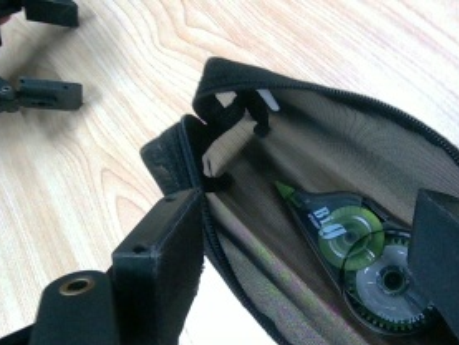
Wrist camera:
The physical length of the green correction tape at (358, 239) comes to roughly 8 cm.
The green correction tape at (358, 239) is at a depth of 18 cm.
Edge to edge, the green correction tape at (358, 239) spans 4 cm.
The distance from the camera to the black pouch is 20 cm.
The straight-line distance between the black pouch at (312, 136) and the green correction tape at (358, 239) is 6 cm.
